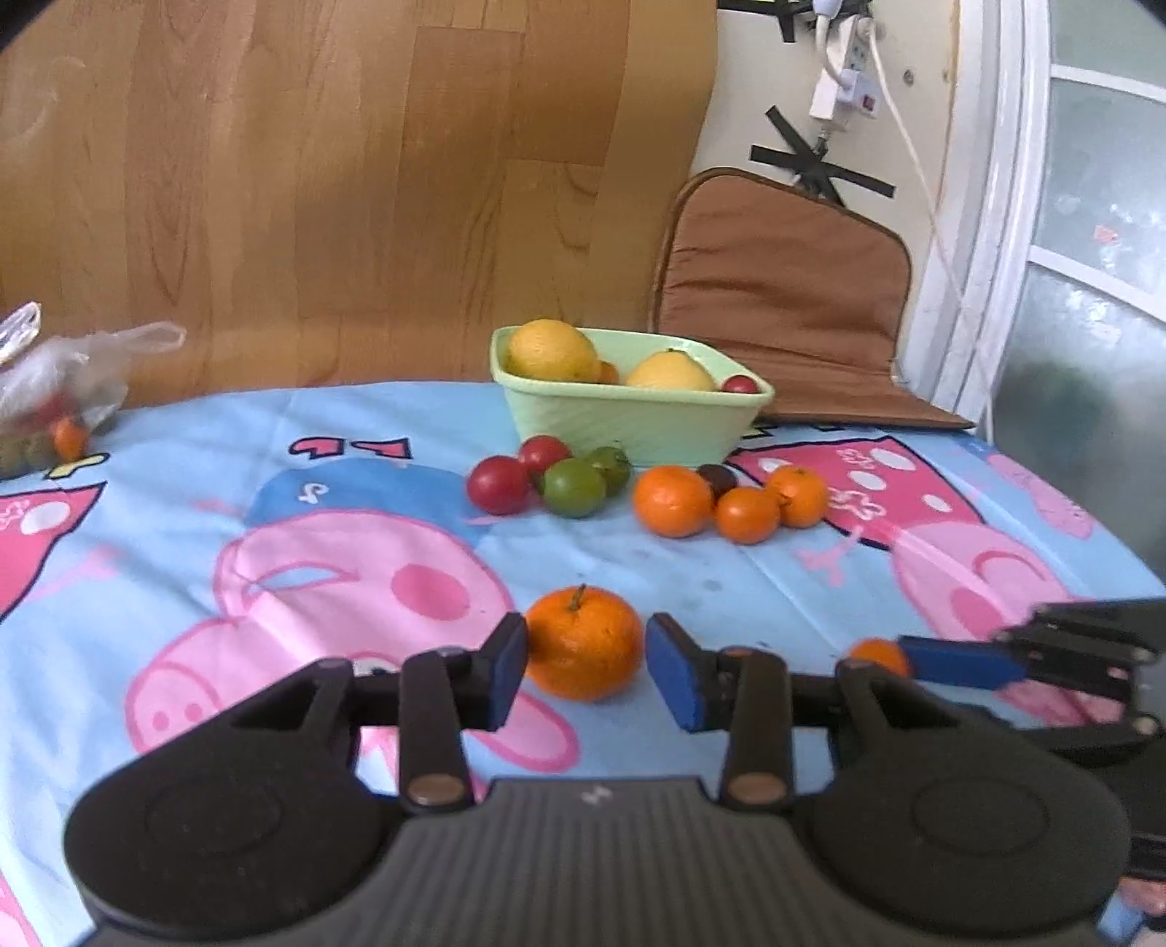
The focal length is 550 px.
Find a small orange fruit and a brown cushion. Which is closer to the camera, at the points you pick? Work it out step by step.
Small orange fruit: at (584, 636), depth ≈ 15.1 cm
Brown cushion: at (771, 274), depth ≈ 52.4 cm
Depths: 15.1 < 52.4
Closer: small orange fruit
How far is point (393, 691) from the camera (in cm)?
9.2
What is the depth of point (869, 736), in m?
0.067
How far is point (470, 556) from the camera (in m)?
0.234
